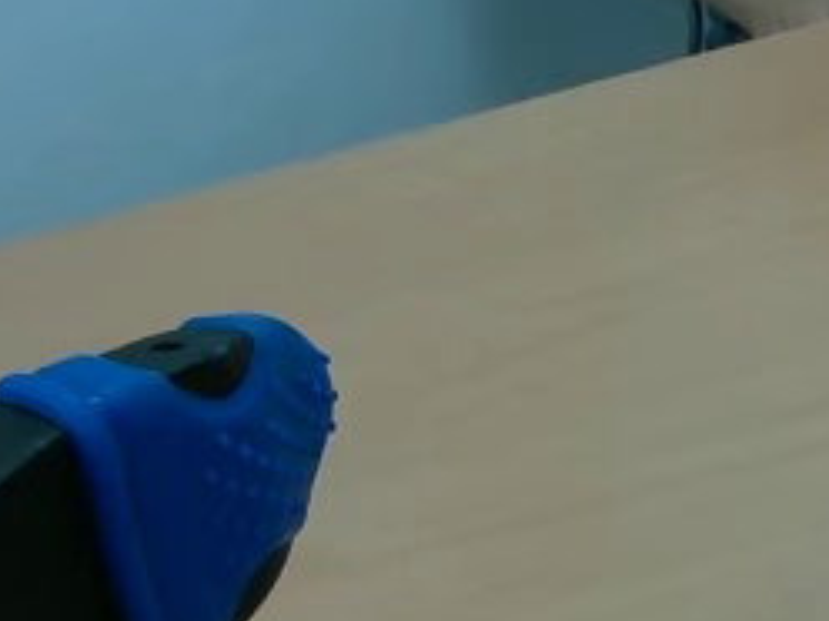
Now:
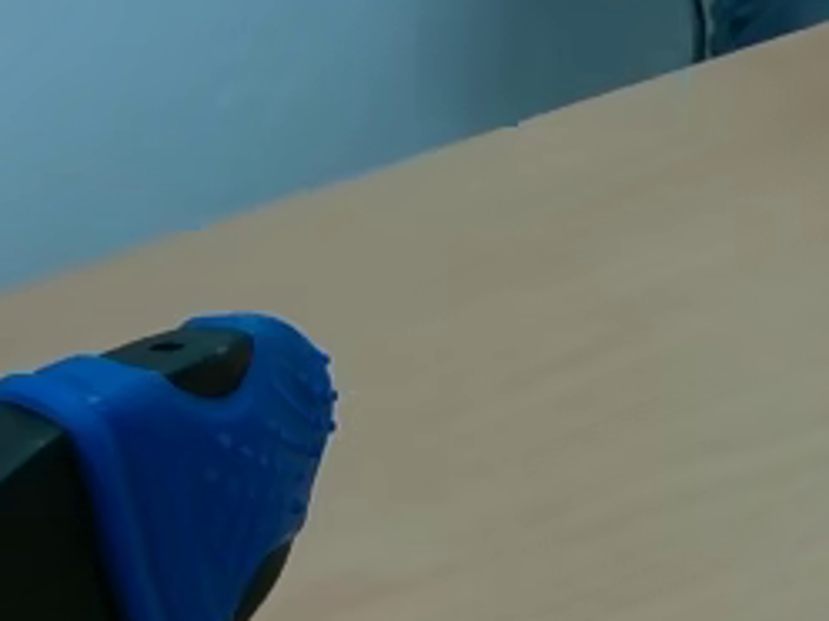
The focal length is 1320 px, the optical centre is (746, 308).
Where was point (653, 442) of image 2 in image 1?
[621, 430]
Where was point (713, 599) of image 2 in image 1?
[671, 589]
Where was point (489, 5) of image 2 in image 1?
out of view
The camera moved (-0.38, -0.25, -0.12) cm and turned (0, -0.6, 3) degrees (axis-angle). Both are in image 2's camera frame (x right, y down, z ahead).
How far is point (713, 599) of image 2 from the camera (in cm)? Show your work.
Match in image 1: (671, 589)
Lens distortion: small
Corrected for the turn = (671, 589) rotated by (0, 0.6, -3) degrees = (700, 592)
Shift in x = 700 - 713 = -13 px
Pixels from centre = 700 - 746 = -46 px
Depth = (focal length · move right - pixels from centre · move ahead) / shift = (1320 · (-0.38) - (-46) · (-0.12)) / (-13) = (-501.6 - 5.52) / (-13) = -507.12 / (-13) = 39.0 cm
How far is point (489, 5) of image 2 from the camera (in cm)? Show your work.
Match in image 1: out of view, so can't triangulate
Depth by eye ≈ 104.2 cm
